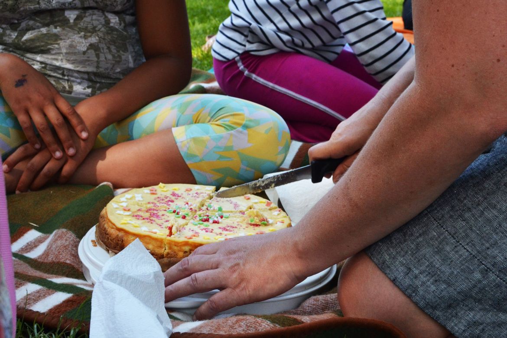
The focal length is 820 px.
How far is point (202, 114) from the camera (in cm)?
137.8
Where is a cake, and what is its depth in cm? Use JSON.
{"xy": [182, 219], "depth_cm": 111.2}
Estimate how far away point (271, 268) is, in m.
0.91
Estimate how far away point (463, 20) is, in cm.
77.6
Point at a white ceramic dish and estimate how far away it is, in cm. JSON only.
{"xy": [197, 299], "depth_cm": 96.8}
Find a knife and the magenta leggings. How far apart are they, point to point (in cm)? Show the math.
Knife: at (285, 178), depth ≈ 107.4 cm
Magenta leggings: at (300, 88), depth ≈ 154.4 cm
Offset in the image plane ≈ 17.2 cm
Depth offset = 154.4 − 107.4 = 47.0 cm
Total distance = √(offset in the image plane² + depth offset²) = √(17.2² + 47.0²) = 50.0 cm
